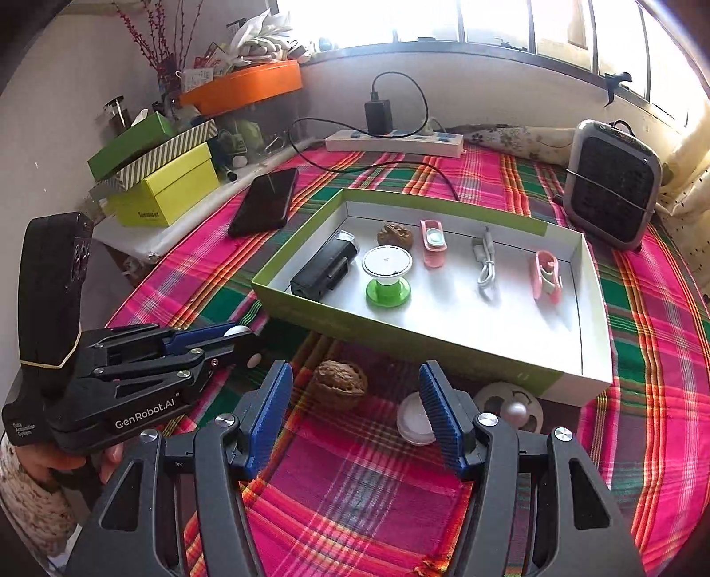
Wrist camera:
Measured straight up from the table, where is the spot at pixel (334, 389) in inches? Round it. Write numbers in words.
one inch

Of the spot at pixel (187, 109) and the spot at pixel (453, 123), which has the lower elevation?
the spot at pixel (453, 123)

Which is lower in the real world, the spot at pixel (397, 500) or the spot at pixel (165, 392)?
the spot at pixel (397, 500)

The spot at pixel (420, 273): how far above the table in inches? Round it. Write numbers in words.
zero inches

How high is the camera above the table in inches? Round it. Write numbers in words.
six inches

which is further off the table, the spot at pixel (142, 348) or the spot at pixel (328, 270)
the spot at pixel (142, 348)

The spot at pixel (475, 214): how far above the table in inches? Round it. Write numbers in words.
one inch

